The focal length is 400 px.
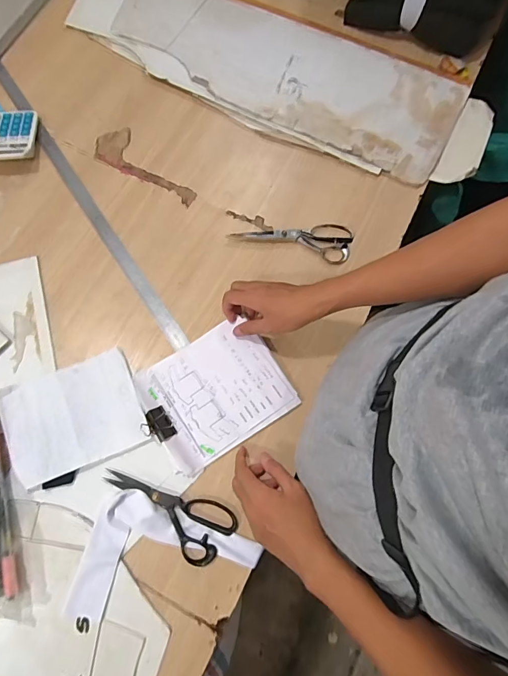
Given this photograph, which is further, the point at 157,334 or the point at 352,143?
the point at 352,143

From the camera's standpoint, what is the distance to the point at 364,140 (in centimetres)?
77.4

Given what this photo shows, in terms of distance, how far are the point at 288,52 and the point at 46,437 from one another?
88.5cm

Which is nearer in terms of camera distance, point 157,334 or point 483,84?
point 157,334

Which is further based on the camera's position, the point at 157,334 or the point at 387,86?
the point at 387,86

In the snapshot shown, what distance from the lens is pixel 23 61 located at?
2.440 ft

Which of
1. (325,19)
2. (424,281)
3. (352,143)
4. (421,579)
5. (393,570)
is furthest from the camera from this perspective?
(325,19)

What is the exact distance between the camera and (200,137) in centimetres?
76.5

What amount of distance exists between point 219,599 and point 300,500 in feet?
0.651

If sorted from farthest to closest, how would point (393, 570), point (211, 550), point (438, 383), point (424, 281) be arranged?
point (211, 550)
point (424, 281)
point (393, 570)
point (438, 383)

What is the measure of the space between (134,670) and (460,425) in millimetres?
524

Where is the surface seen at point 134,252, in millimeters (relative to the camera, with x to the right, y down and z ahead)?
(-221, -155, 683)

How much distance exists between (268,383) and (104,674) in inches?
17.36

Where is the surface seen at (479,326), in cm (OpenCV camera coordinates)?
(16.4, -0.9, 31.6)

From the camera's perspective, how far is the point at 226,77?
79.1 centimetres

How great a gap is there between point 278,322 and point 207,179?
347 millimetres

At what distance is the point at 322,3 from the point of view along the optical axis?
872mm

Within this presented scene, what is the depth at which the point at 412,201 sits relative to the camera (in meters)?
0.761

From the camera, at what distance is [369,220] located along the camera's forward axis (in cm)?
73.8

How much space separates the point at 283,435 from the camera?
2.020 ft

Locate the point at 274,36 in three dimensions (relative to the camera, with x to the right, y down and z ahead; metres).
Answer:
(0.034, -0.641, 0.833)

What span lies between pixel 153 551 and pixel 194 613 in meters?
0.095

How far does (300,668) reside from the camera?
4.008ft
